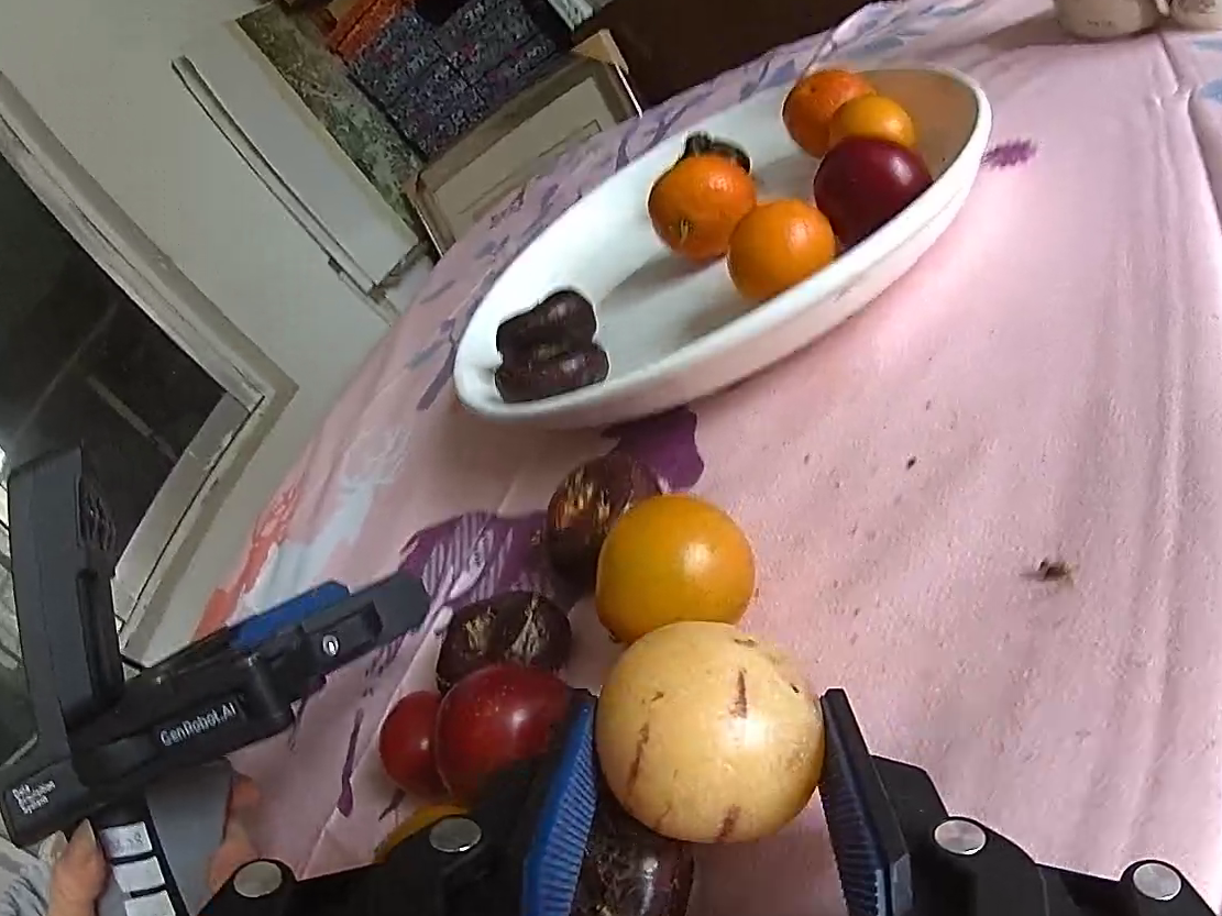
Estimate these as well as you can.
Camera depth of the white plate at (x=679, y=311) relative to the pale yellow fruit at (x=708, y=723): farther.
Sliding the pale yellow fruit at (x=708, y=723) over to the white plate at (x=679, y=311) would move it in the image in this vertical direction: up.
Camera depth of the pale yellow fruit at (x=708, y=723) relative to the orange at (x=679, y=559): closer.
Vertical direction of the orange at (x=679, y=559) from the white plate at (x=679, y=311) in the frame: down
